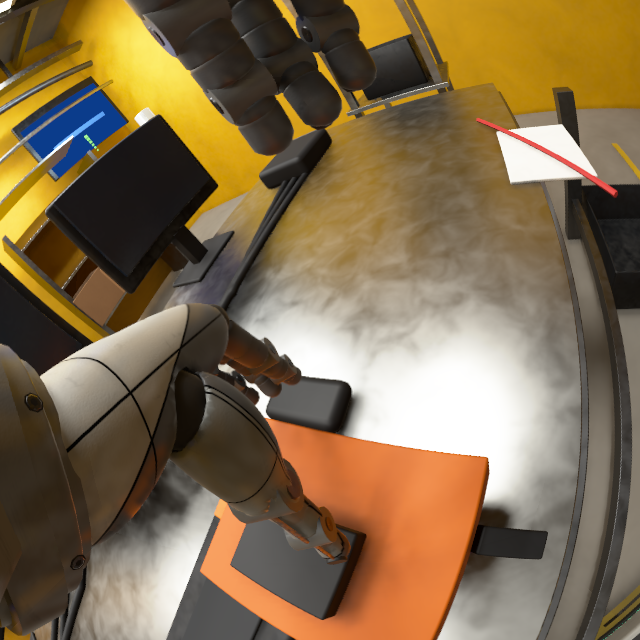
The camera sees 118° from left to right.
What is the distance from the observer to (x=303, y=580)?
0.14m

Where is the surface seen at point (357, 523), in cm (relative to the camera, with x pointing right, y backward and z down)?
(2.3, -16.1, 12.4)

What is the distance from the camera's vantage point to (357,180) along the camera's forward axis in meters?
0.76

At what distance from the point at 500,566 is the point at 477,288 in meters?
0.34

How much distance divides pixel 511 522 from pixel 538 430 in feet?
0.31

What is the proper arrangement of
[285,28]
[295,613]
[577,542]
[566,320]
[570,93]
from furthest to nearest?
[570,93]
[577,542]
[566,320]
[295,613]
[285,28]

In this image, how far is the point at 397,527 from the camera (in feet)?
0.49

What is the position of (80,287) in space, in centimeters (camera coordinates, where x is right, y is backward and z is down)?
(-240.9, -247.7, -32.7)

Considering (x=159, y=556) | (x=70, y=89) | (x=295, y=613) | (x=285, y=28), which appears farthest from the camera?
(x=70, y=89)

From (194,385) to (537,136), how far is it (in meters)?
0.80

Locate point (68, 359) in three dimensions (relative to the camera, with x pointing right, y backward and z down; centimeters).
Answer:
(-6.3, -6.0, 1.0)

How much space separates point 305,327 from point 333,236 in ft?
0.77

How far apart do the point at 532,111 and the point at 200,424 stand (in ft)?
10.94

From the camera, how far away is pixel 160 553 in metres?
0.36

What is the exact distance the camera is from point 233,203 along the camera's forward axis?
4.11m

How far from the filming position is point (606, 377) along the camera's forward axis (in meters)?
0.76

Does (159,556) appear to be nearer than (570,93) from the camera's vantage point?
Yes

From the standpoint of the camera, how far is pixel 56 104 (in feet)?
7.17

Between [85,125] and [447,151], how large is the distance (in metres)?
4.31

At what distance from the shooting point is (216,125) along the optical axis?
3.23m

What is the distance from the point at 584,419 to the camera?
249mm

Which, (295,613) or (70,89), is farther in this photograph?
(70,89)

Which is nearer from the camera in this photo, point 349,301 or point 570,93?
point 349,301
